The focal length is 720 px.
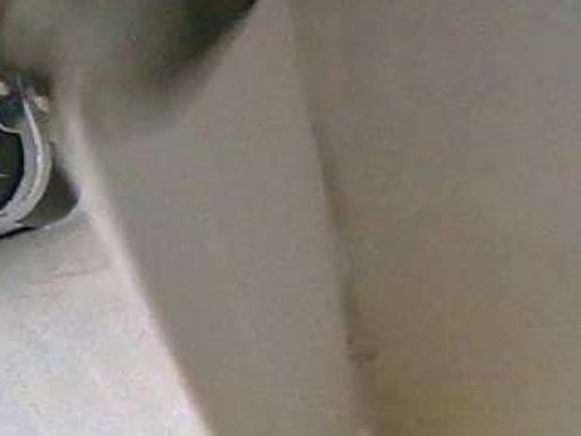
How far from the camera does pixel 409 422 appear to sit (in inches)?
6.01

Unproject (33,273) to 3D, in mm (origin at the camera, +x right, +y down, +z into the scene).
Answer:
(-62, 14, 178)

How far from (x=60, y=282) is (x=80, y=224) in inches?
0.59

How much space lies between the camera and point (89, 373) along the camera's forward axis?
173 millimetres

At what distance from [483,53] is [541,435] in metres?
0.083

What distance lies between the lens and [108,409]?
17.1 centimetres

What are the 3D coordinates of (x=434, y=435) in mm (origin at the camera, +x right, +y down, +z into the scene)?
(31, 47, 151)

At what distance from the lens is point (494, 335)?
149mm

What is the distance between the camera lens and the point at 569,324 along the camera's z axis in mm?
146

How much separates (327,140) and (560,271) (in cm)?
5.8

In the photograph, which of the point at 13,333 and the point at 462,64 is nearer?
the point at 462,64

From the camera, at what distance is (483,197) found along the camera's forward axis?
0.496 feet

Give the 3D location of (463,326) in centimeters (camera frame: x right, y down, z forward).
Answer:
(3.7, 2.3, 15.1)

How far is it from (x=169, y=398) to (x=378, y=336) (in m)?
0.052

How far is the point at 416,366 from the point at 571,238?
1.68 inches

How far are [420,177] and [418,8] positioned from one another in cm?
3.7

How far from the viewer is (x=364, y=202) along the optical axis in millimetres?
157

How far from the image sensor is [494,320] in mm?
149

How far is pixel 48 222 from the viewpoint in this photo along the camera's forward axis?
0.157 meters

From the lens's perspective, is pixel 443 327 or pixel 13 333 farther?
pixel 13 333
